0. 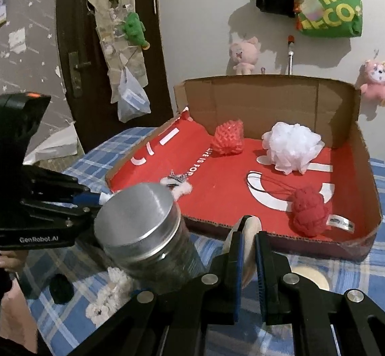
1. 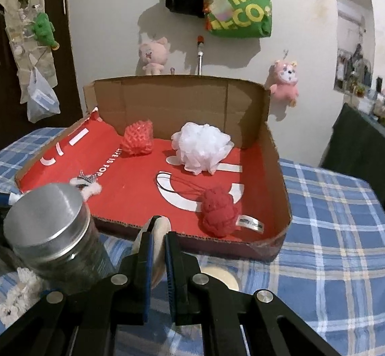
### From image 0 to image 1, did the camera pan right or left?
right

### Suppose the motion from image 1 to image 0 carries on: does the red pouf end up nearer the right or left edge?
right

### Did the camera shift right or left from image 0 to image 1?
right

